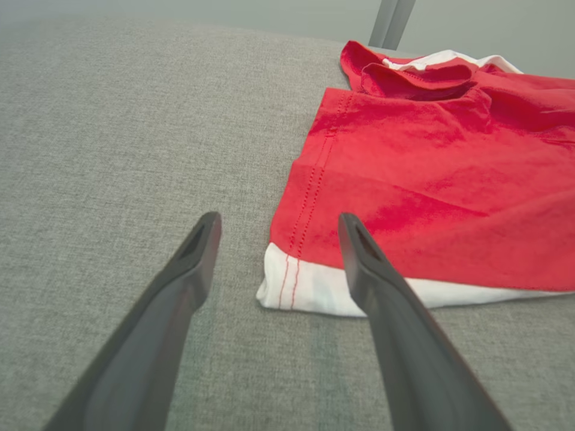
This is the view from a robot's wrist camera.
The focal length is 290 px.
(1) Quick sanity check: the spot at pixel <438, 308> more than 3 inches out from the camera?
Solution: Yes.
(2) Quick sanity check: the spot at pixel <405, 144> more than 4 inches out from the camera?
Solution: Yes.
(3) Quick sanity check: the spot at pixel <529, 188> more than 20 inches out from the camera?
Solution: No.
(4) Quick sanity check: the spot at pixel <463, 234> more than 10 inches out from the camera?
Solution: No.
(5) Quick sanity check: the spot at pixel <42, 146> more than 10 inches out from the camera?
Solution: No.
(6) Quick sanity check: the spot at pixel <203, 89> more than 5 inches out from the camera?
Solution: Yes.
